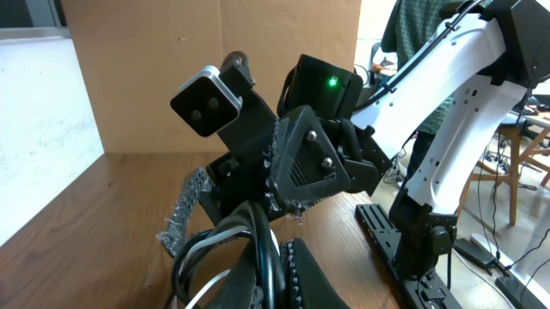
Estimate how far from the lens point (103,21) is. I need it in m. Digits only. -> 0.753
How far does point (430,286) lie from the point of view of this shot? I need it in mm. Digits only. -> 453
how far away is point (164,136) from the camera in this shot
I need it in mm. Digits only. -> 914
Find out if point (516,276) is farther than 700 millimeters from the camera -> Yep.
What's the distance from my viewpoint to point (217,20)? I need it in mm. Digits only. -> 778
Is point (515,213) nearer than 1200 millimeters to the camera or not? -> Nope.
